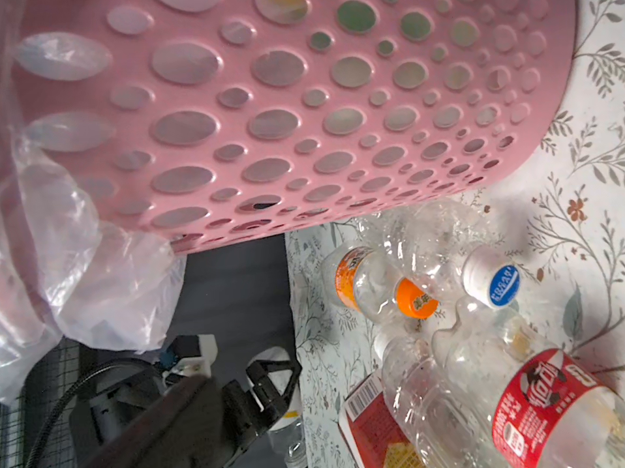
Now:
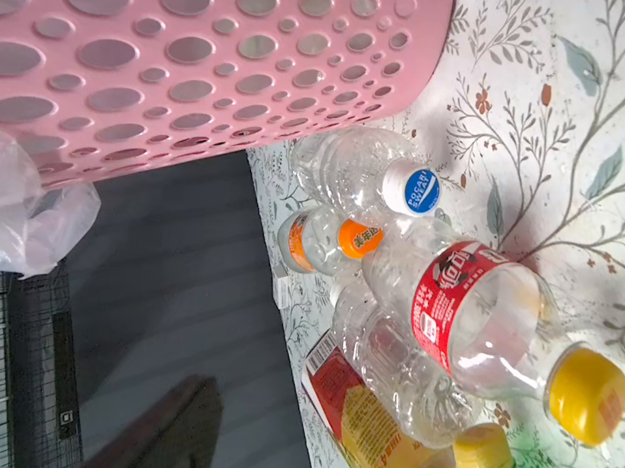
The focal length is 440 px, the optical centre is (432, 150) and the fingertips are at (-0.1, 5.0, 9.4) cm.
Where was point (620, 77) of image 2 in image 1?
out of view
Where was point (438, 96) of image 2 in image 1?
[522, 185]
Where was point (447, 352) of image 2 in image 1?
out of view
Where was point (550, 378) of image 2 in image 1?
out of view
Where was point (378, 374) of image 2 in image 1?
[435, 450]
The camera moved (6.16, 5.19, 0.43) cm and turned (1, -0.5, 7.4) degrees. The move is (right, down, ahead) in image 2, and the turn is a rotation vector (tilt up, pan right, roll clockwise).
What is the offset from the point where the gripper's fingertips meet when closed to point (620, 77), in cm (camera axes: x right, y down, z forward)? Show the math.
Match in image 1: out of view, so can't triangulate
Estimated depth ≈ 18.0 cm
Right of the camera ≈ 7.7 cm
Down from the camera ≈ -2.8 cm
From the fingertips = (right, down, depth) − fingertips = (7.7, -2.8, 18.0) − (-0.1, 5.0, 9.4) = (7.8, -7.8, 8.6) cm
Between the fingers? no
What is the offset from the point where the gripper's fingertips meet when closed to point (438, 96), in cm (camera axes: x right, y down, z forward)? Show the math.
Match in image 1: (522, 185)
Lens distortion: small
Corrected for the turn = (522, 185) rotated by (-1, 0.5, -7.4) degrees = (530, 181)
Shift in x = 530 − 438 = 92 px
Pixels from centre = 530 − 432 = 98 px
Depth = (focal length × move right − pixels from centre × move ahead) / shift = (440 × 6.16 − 98 × 0.43) / 92 = (2710.4 − 42.14) / 92 = 2668.26 / 92 = 29.0 cm
Right of the camera ≈ 0.4 cm
Down from the camera ≈ -3.3 cm
From the fingertips = (right, down, depth) − fingertips = (0.4, -3.3, 29.0) − (-0.1, 5.0, 9.4) = (0.5, -8.3, 19.6) cm
Between the fingers? no
